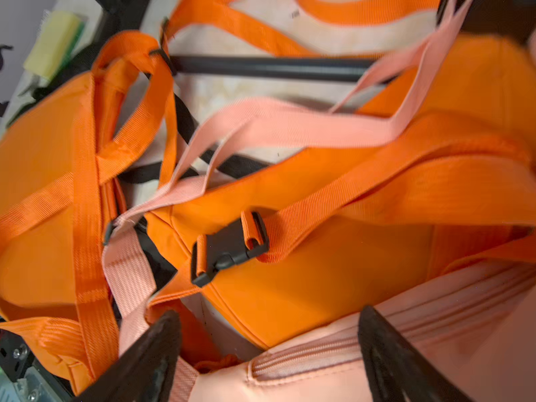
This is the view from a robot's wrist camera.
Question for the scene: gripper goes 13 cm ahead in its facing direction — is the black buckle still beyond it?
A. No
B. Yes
A. No
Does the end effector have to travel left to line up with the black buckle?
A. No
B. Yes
B. Yes
